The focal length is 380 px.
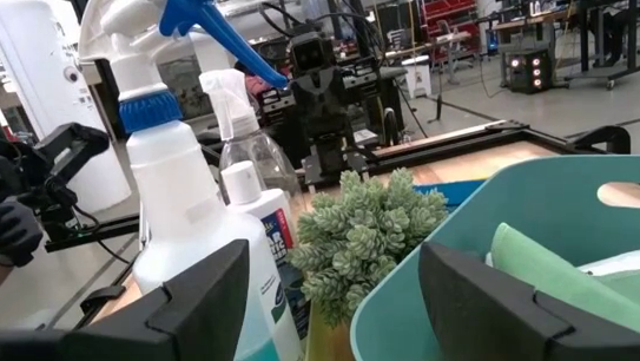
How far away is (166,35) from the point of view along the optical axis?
0.20 m

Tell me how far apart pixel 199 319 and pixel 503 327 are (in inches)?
2.14

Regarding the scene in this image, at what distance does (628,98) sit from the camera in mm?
3711

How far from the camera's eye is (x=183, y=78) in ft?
17.64

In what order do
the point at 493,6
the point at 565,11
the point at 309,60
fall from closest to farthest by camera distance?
the point at 309,60 < the point at 565,11 < the point at 493,6

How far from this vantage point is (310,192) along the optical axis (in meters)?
0.76

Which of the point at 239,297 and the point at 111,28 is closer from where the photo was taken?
the point at 239,297

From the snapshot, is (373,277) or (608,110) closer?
(373,277)

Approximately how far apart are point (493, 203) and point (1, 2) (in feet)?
16.17

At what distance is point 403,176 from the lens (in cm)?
32.2

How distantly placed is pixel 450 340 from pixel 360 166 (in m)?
0.66

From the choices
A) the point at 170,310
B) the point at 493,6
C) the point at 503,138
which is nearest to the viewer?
the point at 170,310

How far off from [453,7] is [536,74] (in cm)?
135.3

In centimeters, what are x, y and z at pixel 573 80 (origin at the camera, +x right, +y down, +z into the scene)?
(301.1, -118.3, 474.6)

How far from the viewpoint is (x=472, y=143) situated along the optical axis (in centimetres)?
76.8

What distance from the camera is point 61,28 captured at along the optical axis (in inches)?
155.27

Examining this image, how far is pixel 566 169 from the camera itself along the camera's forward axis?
32.6cm

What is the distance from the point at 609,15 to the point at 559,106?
4.204 feet

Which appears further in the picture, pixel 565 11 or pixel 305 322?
pixel 565 11

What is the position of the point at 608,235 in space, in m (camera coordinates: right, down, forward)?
(0.231, 0.044, 0.318)

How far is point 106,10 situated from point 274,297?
19.0 cm

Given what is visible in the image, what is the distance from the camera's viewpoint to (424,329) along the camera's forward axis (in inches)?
9.31

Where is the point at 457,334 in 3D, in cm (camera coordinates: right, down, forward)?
(3.0, 3.4, 8.5)
